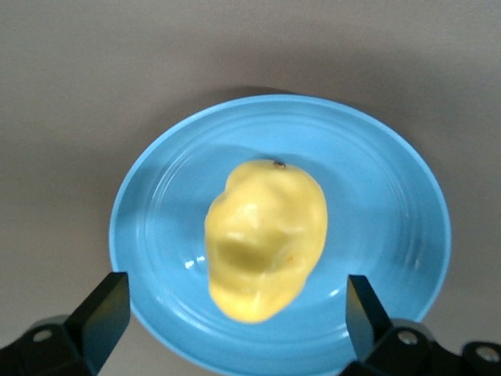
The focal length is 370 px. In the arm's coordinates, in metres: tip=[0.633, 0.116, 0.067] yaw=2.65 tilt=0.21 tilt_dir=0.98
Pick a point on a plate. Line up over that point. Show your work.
Plate: at (389, 222)
Spot straight below the gripper: (242, 266)
Error right in the picture: about 0.088 m
Error up in the picture: about -0.012 m (measured in the arm's xy plane; from this camera angle, the point appears above the landing spot)
Picture right, in the arm's axes = (cos(yaw), sin(yaw)) = (cos(2.65), sin(2.65)) = (-0.882, 0.472)
Picture up, in the arm's axes = (-sin(yaw), cos(yaw)) = (-0.472, -0.882)
Move = error right * picture right + error up * picture up = 0.088 * (-0.882, 0.472) + (-0.012) * (-0.472, -0.882) = (-0.072, 0.052) m
New position = tip + move = (0.633, 0.116) + (-0.072, 0.052) = (0.561, 0.168) m
Length of the move = sqrt((-0.072)^2 + 0.052^2) = 0.089 m
Lined up already (within 0.02 m)? 0.089 >= 0.02, so no
